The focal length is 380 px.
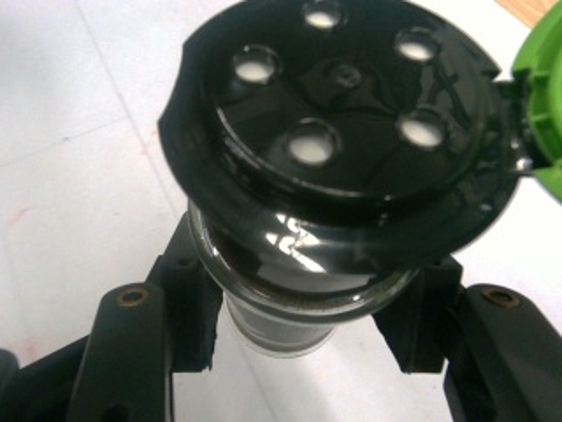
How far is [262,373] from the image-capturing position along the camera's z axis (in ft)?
0.597

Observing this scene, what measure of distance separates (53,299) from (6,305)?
2.4cm

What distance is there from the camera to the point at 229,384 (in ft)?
0.587

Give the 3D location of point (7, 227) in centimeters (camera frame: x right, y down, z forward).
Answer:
(-15.6, 0.9, 20.8)

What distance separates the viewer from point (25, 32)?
27.6 centimetres

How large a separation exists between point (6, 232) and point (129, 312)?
7.57 inches

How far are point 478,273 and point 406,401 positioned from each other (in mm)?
79

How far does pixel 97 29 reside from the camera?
0.282 metres

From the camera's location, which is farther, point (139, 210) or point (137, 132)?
point (137, 132)

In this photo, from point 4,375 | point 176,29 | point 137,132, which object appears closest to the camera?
point 4,375

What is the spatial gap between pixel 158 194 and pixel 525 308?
0.194m

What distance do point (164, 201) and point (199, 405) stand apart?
0.111 m

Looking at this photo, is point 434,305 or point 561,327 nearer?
point 434,305

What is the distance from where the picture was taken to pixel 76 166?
22.8 cm

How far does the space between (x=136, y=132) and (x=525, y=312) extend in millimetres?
231

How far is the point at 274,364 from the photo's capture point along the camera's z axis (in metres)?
0.184

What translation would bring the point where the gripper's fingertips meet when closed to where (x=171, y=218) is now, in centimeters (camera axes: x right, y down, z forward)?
(-6.5, -0.2, 10.3)

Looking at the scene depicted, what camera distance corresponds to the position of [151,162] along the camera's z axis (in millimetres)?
232

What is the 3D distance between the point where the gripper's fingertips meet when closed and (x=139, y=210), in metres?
0.134

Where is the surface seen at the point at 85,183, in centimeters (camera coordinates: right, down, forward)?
(-11.8, -1.7, 22.3)

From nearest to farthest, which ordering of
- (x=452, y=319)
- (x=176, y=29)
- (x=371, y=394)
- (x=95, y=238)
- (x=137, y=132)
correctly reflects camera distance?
(x=452, y=319)
(x=371, y=394)
(x=95, y=238)
(x=137, y=132)
(x=176, y=29)

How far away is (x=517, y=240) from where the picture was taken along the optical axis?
222 mm

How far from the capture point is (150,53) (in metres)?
0.273

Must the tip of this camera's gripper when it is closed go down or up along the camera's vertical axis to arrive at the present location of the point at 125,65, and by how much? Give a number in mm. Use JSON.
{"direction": "up", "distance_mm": 111}

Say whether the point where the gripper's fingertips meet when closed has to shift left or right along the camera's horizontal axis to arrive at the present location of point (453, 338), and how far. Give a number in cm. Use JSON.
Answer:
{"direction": "right", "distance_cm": 3.1}

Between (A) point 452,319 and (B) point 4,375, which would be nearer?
(B) point 4,375

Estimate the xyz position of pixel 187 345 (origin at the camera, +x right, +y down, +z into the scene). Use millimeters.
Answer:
(-19, 27, 76)
